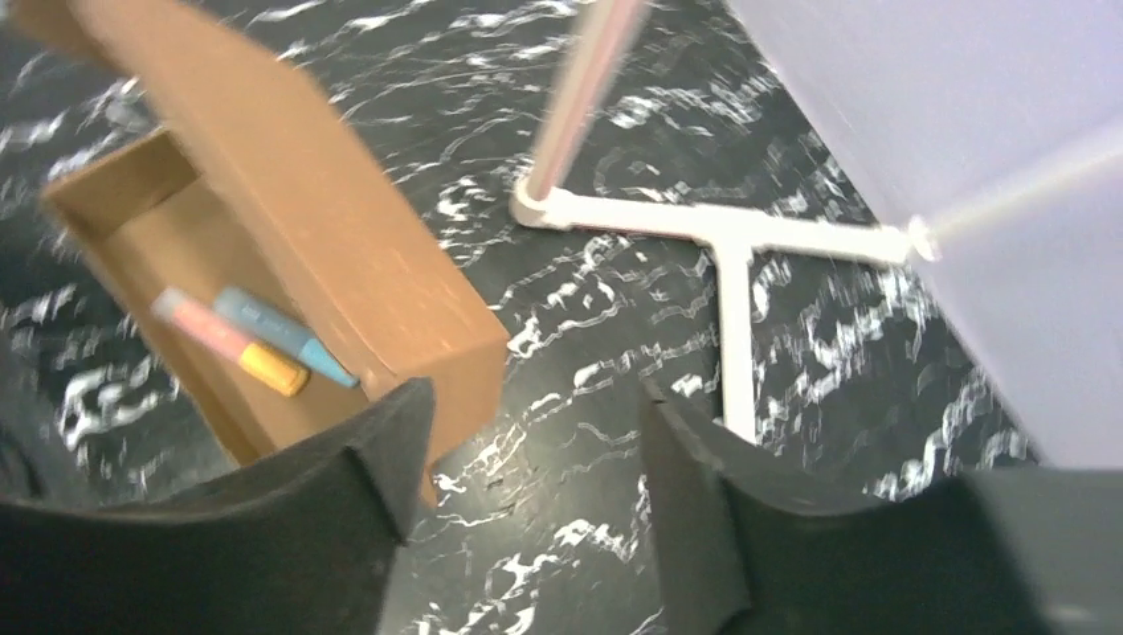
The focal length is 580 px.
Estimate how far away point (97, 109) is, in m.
0.444
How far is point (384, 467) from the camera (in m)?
0.095
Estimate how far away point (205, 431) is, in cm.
40.7
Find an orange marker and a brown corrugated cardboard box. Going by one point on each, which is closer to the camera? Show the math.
Orange marker: at (176, 310), depth ≈ 41.4 cm
Brown corrugated cardboard box: at (250, 201), depth ≈ 21.4 cm
Depths: 21.4 < 41.4
Closer to the camera: brown corrugated cardboard box
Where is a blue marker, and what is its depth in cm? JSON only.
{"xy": [240, 307], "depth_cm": 41.9}
